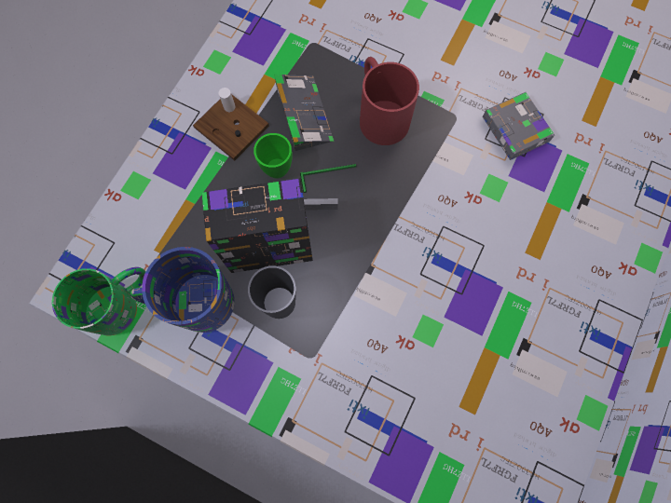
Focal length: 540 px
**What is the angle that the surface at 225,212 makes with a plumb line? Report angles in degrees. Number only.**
90

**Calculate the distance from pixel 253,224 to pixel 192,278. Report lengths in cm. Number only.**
18

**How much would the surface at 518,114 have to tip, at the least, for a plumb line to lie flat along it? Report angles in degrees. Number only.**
90

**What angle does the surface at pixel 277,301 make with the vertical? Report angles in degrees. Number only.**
90

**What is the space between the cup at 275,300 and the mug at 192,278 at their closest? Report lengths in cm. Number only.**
3

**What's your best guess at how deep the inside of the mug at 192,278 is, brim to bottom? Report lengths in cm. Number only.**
11

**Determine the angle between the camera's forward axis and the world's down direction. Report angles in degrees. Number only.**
16

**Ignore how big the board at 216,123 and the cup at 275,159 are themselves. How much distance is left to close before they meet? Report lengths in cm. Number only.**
4

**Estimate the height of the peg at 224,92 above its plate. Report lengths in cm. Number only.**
4

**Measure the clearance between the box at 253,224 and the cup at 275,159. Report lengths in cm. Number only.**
6

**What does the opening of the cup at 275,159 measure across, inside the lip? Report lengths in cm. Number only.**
5

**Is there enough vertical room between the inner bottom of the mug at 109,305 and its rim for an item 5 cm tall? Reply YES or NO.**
YES

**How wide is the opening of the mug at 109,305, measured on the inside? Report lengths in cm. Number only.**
7

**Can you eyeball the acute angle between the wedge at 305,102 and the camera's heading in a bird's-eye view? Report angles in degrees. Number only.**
16

